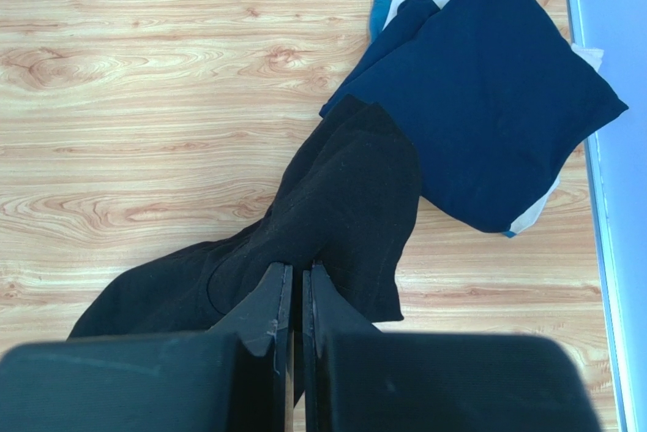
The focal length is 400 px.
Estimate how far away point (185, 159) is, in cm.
47.6
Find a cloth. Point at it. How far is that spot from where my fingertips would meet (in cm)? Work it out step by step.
Where the fingertips would meet: pixel (299, 264), depth ≈ 14.9 cm
Cloth: pixel (494, 98), depth ≈ 38.6 cm
Ahead = object depth − fingertip depth = 38.6 − 14.9 = 23.7 cm
Right of the fingertips ≈ 19.1 cm
Down from the fingertips ≈ -13.5 cm
Straight-line distance = √(ahead² + right² + down²) = √(23.7² + 19.1² + (-13.5)²) = 33.3 cm
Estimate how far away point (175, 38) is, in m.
0.496
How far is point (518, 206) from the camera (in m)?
0.366
